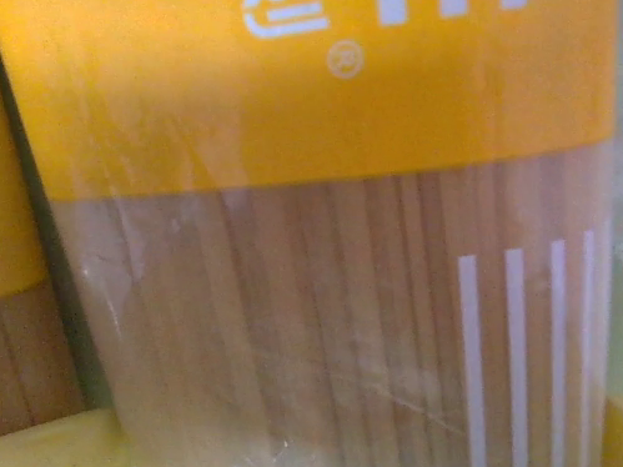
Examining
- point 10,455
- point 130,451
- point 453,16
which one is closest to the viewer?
point 453,16

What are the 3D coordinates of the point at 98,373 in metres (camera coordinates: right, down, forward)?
(-0.042, 0.028, 0.098)

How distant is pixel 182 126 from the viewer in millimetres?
59

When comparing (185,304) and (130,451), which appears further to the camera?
(130,451)

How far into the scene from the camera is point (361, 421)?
2.56 inches

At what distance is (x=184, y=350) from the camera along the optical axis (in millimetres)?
71

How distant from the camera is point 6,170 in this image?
79 millimetres

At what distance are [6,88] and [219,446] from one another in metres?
0.065

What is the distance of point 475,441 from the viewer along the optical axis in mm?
62

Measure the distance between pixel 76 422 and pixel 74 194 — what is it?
0.140ft

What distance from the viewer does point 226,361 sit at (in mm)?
69

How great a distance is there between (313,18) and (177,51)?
0.64 inches

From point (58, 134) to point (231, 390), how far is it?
42 millimetres

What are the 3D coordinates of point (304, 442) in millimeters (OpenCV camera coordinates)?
(-1, 30, 69)

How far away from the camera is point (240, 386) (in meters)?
0.070

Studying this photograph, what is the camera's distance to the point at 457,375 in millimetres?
60

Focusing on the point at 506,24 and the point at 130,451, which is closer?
the point at 506,24

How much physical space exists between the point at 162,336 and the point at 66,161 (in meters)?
0.027

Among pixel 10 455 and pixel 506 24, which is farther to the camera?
pixel 10 455

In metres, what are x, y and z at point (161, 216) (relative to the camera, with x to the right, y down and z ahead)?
(-0.019, -0.002, 0.064)

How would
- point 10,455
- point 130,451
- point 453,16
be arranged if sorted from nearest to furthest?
point 453,16
point 10,455
point 130,451

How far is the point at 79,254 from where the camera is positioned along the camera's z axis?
2.85 inches
